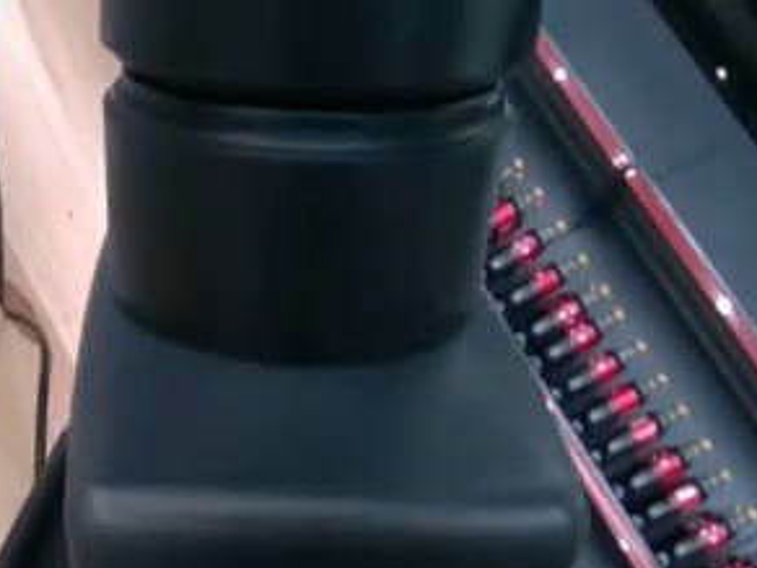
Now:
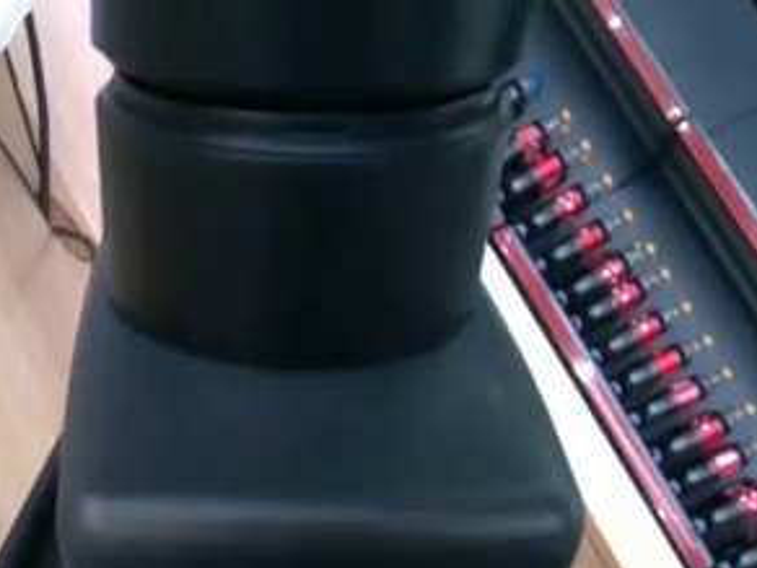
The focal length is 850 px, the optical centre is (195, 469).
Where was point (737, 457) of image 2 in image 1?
[696, 492]
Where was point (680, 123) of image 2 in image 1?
[627, 169]
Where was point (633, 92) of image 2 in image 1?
[581, 140]
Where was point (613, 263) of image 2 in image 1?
[569, 305]
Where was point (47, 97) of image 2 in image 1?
[0, 183]
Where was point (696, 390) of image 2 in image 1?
[654, 427]
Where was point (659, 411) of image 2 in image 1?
[619, 448]
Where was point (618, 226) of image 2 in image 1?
[573, 269]
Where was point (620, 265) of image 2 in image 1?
[577, 307]
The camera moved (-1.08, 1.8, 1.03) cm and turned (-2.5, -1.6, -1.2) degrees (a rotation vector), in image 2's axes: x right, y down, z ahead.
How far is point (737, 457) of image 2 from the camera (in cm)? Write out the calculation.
Same point in image 1: (696, 492)
Lens distortion: small
Without the rotation = (696, 492) rotated by (2.5, 1.6, 1.2) degrees = (728, 466)
Shift in x = 728 − 737 = -9 px, too small to triangulate
Depth by eye ≈ 155.6 cm
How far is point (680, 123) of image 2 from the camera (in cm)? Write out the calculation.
Same point in image 1: (627, 169)
Lens distortion: small
Without the rotation = (627, 169) rotated by (2.5, 1.6, 1.2) degrees = (672, 131)
Shift in x = 672 − 680 = -8 px, too small to triangulate
Depth by eye ≈ 159.8 cm
